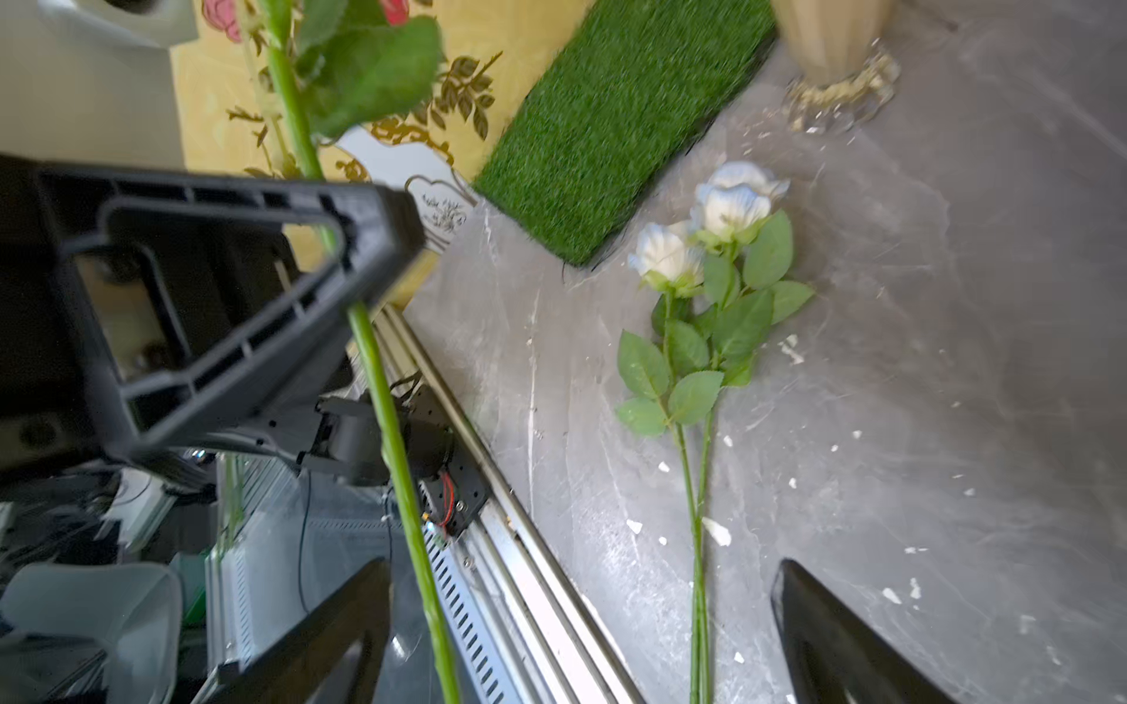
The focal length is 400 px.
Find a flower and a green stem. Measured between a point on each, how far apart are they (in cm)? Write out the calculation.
Flower: at (667, 262), depth ≈ 36.3 cm
Green stem: at (358, 309), depth ≈ 10.3 cm
Offset across the image ≈ 15.6 cm
Depth offset = 36.3 - 10.3 = 26.0 cm
Total distance = √(offset across the image² + depth offset²) = √(15.6² + 26.0²) = 30.3 cm
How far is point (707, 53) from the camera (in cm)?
46.6
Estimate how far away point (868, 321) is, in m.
0.306
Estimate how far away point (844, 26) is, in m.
0.287
